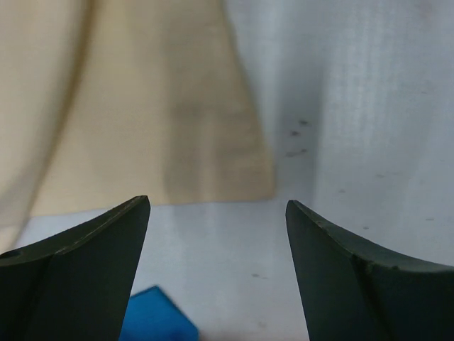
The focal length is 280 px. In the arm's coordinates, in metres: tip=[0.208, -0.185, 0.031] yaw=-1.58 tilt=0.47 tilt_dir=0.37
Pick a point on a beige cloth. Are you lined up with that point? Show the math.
Beige cloth: at (133, 84)
Going straight down, the gripper lands at: (225, 185)
Error right in the image: about -0.052 m
Error up in the image: about 0.058 m
Image right, in the arm's axes = (cos(yaw), sin(yaw)) = (cos(-1.58), sin(-1.58)) = (-0.009, -1.000)
Image up, in the arm's axes = (-sin(yaw), cos(yaw)) = (1.000, -0.009)
Move = error right * image right + error up * image up = -0.052 * (-0.009, -1.000) + 0.058 * (1.000, -0.009) = (0.058, 0.051) m
Target = tip + move = (0.208, -0.185) + (0.058, 0.051) = (0.266, -0.134) m
Length of the move = sqrt(0.058^2 + 0.051^2) = 0.077 m
Lined up (within 0.02 m)? 0.077 >= 0.02, so no
